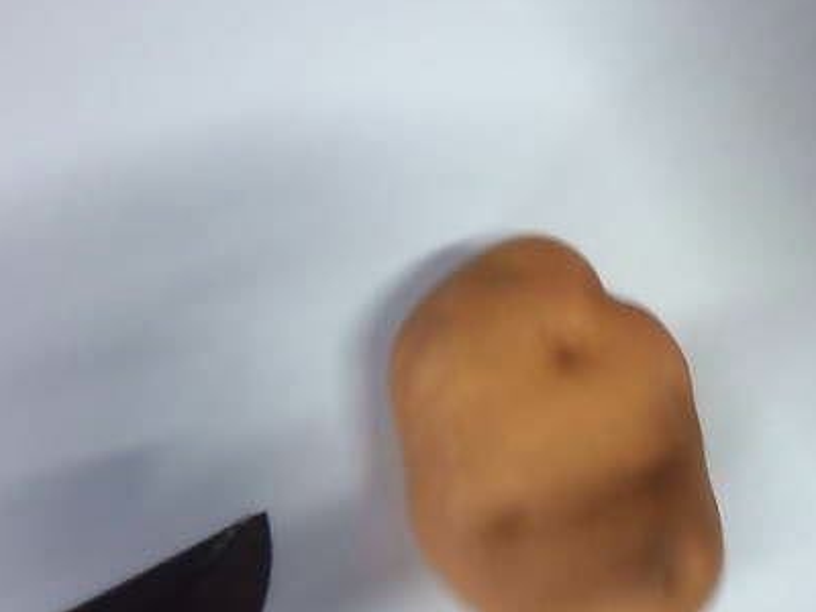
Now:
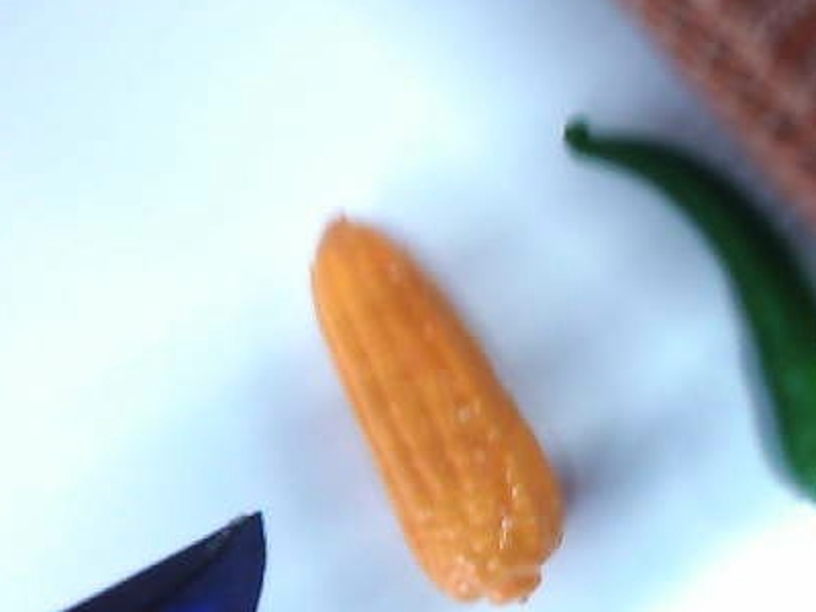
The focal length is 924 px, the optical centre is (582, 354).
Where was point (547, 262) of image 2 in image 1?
out of view
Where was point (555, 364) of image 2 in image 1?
out of view
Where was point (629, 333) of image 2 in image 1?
out of view
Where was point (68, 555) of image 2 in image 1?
out of view
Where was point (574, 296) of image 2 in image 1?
out of view
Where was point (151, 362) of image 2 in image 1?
out of view
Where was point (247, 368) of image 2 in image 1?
out of view
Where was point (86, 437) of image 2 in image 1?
out of view
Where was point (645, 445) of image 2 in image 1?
out of view
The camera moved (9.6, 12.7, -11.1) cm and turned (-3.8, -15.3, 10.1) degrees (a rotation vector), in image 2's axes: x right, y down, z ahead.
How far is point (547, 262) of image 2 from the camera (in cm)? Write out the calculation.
Match in image 1: out of view, so can't triangulate
Estimated depth: about 32.5 cm
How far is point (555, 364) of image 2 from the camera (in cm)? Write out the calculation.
Match in image 1: out of view, so can't triangulate
Estimated depth: about 32.0 cm
